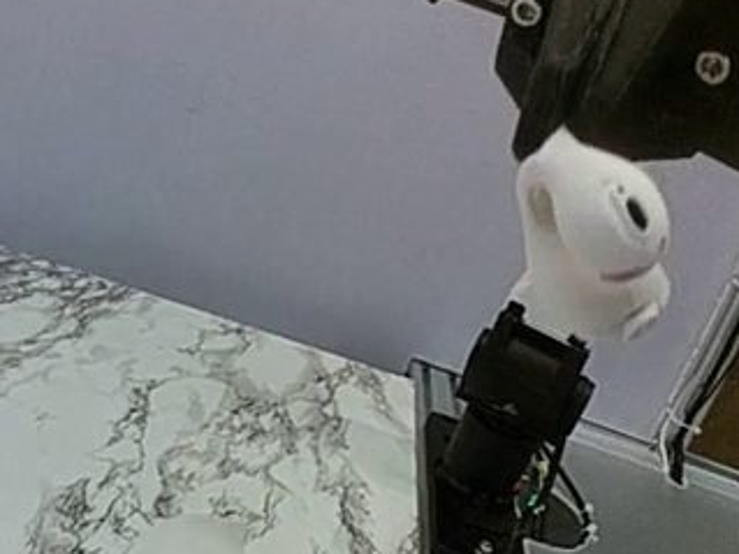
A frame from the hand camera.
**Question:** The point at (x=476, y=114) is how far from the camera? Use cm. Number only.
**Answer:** 70.9

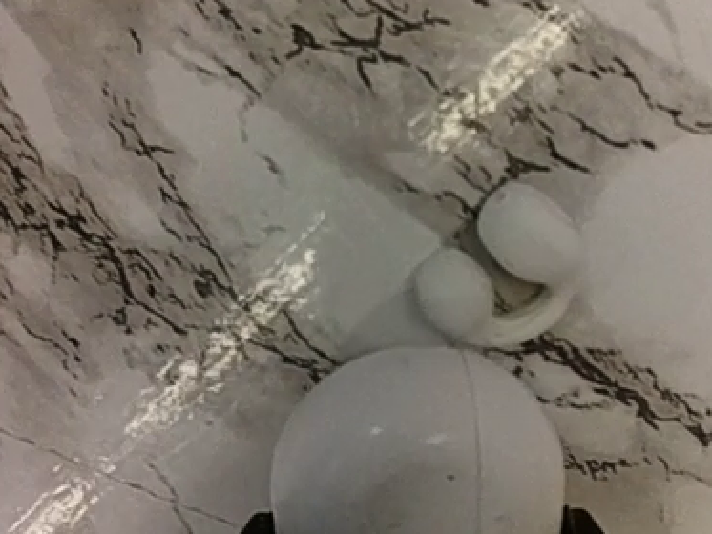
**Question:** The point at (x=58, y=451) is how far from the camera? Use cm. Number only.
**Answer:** 11.4

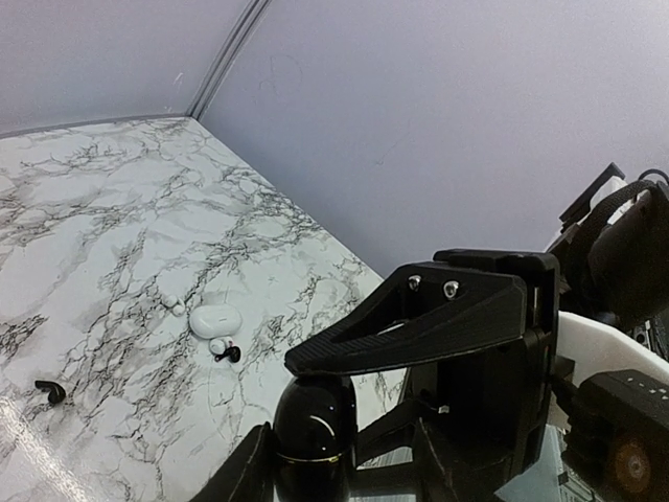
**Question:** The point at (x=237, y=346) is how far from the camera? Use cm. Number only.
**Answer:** 38.2

